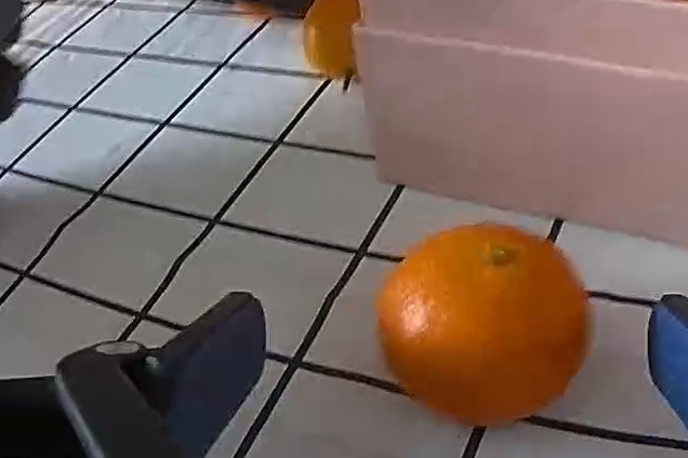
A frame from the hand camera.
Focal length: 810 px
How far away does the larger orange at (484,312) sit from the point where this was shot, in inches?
about 6 inches
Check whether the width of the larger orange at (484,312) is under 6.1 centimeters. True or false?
true
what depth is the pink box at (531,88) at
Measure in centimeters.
about 19 centimeters
